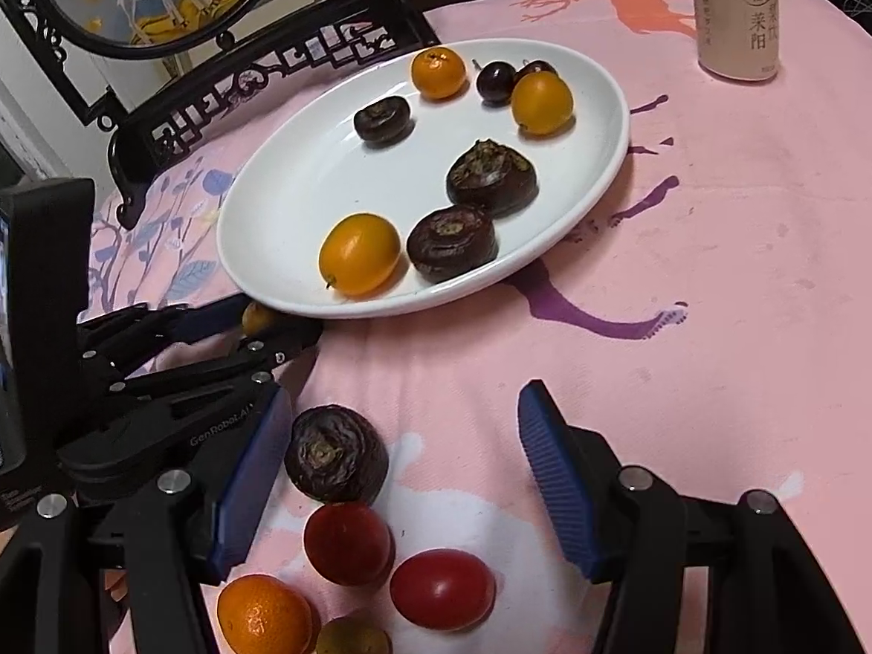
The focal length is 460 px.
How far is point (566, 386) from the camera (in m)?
0.162
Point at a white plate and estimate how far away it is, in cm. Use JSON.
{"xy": [312, 172], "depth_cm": 31.9}
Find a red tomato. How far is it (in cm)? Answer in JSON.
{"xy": [436, 588], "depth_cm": 11.2}
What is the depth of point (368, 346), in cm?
21.0
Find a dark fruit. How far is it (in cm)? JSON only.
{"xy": [453, 240], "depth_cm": 19.6}
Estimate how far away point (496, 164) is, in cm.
21.1
